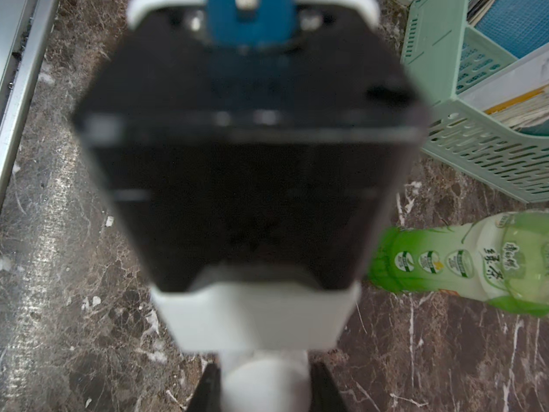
Question: Left/right offset of the bottle with respect to the end effector? Tell me briefly.
Answer: About 16.5 centimeters to the right, I think.

Question: Along the approach direction, how far is the bottle past the fingertips? Tell me briefly.
Answer: Still 8.3 centimeters.

